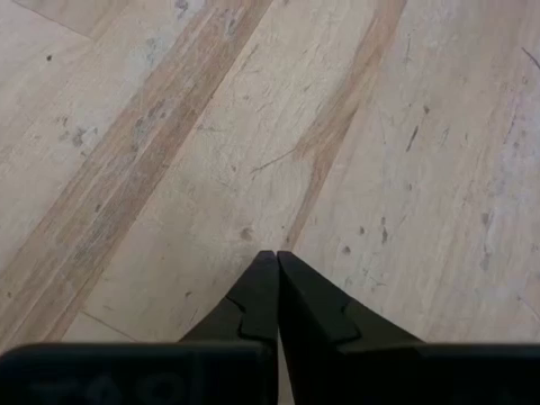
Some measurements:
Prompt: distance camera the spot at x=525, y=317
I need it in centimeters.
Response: about 12.2cm

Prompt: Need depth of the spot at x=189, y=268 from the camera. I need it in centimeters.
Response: about 10.6cm

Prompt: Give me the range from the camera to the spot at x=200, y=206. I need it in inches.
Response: about 4.4in

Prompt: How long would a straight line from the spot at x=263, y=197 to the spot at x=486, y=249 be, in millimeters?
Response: about 76mm

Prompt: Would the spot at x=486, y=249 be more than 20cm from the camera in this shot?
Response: no

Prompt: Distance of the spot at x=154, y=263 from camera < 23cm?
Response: yes

